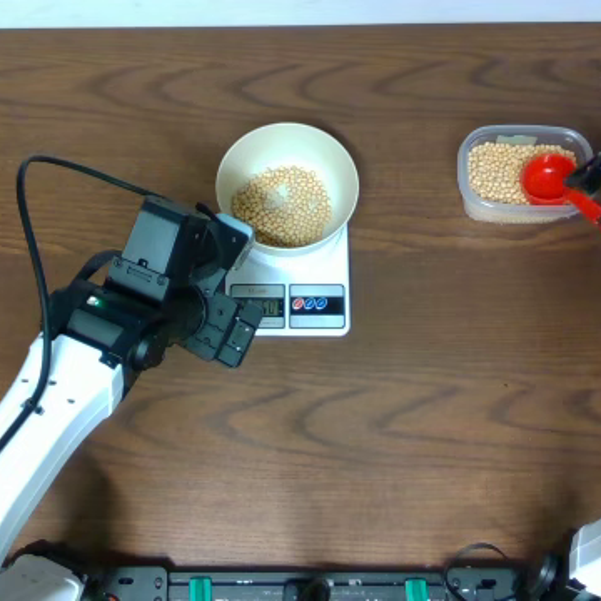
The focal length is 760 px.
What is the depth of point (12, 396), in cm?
49.2
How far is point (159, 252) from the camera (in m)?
0.585
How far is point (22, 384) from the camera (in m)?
0.498
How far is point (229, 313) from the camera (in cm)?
70.0
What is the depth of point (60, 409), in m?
0.490
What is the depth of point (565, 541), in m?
0.715
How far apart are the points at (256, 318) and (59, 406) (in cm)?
26.9
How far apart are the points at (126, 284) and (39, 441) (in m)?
0.161
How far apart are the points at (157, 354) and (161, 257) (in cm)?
7.4
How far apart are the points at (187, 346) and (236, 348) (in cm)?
4.6
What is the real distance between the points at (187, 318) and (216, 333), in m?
0.053
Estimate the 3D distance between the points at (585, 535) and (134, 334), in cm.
44.8
